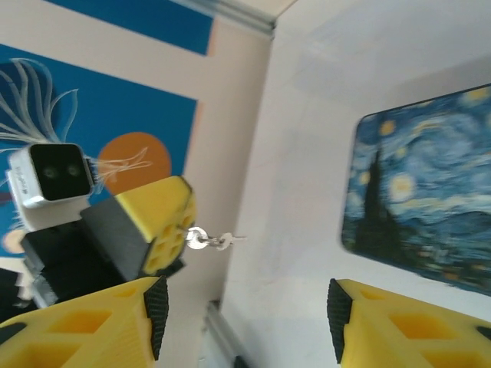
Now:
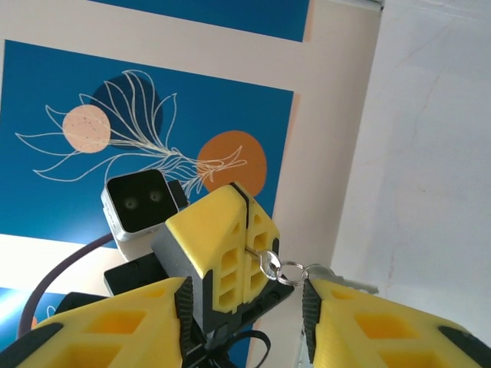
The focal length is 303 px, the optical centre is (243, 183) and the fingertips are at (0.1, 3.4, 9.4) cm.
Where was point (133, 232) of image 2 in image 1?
[50, 200]
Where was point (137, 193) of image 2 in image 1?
[56, 164]
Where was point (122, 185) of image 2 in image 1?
[42, 154]
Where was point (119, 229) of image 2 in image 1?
[32, 195]
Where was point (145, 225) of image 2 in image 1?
[62, 196]
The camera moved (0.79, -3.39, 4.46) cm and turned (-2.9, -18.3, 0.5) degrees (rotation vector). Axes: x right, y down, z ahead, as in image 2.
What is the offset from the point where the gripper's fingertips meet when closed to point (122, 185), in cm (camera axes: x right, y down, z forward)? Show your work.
Same point in image 1: (42, 154)
Lens distortion: small
Corrected for the turn = (42, 154) rotated by (2.9, 18.3, -0.5) degrees = (159, 145)
Parallax in y = 145 - 185 = -40 px
Pixels from centre = 145 - 183 = -38 px
Depth = (focal length · move down - pixels from centre · move ahead) / parallax = (303 · (-3.39) - (-38) · 4.46) / (-40) = (-1027.17 - (-169.48)) / (-40) = -857.69 / (-40) = 21.4 cm
Right of the camera = (x - centre x) · depth / focal length = (122 - 243) · 21.4 / 303 = -8.5 cm
Down from the camera = (y - centre y) · depth / focal length = (185 - 183) · 21.4 / 303 = 0.1 cm
From the fingertips = (right, down, depth) - fingertips = (-8.5, 0.1, 21.4) - (0.1, 3.4, 9.4) = (-8.6, -3.3, 12.0) cm
Would the fingertips close on that exact spot? no
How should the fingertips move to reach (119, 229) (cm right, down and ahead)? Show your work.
Same point in image 1: (32, 195)
Lens distortion: small
Corrected for the turn = (32, 195) rotated by (2.9, 18.3, -0.5) degrees = (153, 180)
Parallax in y = 180 - 229 = -49 px
Pixels from centre = 180 - 183 = -3 px
Depth = (focal length · move down - pixels from centre · move ahead) / parallax = (303 · (-3.39) - (-3) · 4.46) / (-49) = (-1027.17 - (-13.38)) / (-49) = -1013.79 / (-49) = 20.7 cm
Right of the camera = (x - centre x) · depth / focal length = (119 - 243) · 20.7 / 303 = -8.5 cm
Down from the camera = (y - centre y) · depth / focal length = (229 - 183) · 20.7 / 303 = 3.1 cm
From the fingertips = (right, down, depth) - fingertips = (-8.5, 3.1, 20.7) - (0.1, 3.4, 9.4) = (-8.6, -0.3, 11.3) cm
Would the fingertips close on that exact spot? no
